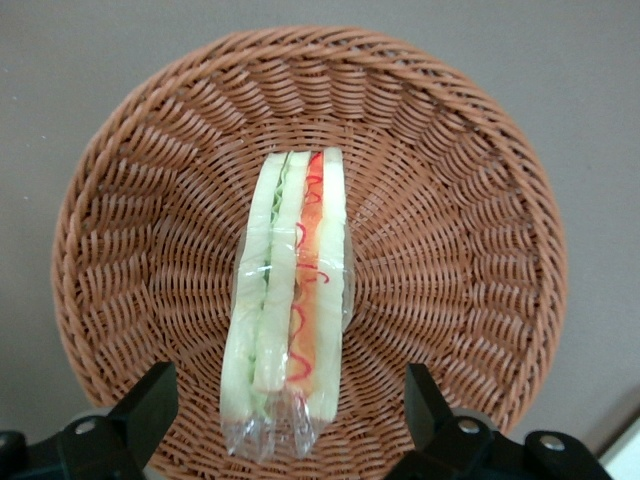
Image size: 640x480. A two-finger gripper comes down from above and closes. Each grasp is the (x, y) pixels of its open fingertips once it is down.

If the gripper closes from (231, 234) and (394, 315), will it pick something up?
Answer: No

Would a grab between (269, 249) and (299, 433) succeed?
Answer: No

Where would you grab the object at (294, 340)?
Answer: [[188, 352], [383, 338]]

